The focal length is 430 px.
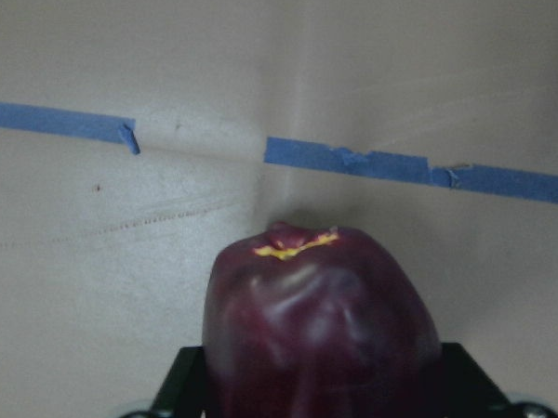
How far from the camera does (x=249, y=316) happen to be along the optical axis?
0.13m

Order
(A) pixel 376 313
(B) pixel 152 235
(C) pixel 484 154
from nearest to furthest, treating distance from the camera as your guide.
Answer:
(A) pixel 376 313 < (C) pixel 484 154 < (B) pixel 152 235

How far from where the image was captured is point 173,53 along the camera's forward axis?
158 mm

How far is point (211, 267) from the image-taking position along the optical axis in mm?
177

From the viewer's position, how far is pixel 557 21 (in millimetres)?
141

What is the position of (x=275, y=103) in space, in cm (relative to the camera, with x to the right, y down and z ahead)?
(-0.1, -3.9, 15.8)

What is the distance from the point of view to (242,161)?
16.5cm

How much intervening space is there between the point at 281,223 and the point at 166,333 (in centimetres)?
7.1

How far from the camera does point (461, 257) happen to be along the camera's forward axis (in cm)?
16.4

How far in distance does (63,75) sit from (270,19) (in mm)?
81

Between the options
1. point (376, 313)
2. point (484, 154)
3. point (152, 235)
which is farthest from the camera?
point (152, 235)

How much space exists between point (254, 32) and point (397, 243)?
3.71 inches

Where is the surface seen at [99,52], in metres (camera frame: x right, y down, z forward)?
(-0.067, -0.058, 0.161)

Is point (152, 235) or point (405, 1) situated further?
point (152, 235)

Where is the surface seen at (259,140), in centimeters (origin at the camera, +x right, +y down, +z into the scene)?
(-0.7, -2.6, 16.2)

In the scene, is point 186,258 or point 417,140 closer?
point 417,140

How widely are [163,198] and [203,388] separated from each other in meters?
0.07

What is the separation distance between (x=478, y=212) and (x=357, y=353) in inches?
2.89

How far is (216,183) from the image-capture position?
0.17 m

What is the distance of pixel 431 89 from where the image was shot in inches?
5.93

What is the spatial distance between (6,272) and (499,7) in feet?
0.72

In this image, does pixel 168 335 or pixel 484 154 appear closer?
pixel 484 154

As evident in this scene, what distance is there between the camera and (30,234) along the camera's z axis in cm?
18.3
